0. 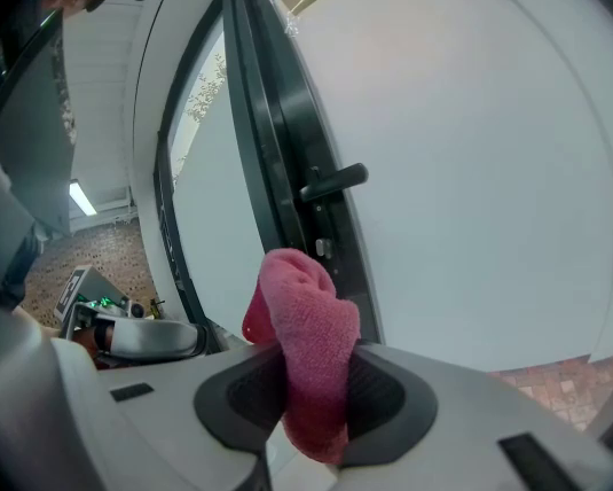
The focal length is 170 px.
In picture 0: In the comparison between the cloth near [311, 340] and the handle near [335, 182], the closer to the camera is the cloth.
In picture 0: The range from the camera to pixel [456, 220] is 19 cm.
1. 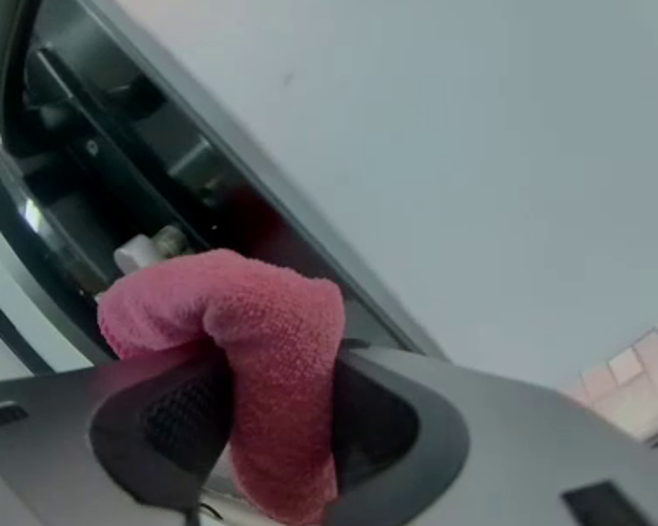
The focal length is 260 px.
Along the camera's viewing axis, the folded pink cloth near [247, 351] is 9 cm out.
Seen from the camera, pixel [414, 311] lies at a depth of 15 cm.
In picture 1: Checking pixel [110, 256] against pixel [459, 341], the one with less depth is pixel [110, 256].
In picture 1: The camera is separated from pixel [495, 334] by 16 cm.
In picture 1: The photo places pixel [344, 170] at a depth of 11 cm.
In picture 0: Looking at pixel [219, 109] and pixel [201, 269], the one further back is pixel [201, 269].
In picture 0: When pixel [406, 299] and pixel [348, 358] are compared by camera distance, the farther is pixel [406, 299].
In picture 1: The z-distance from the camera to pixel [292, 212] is 11 cm.
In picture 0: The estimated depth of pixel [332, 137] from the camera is 27 cm.
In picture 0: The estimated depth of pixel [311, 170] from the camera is 29 cm.
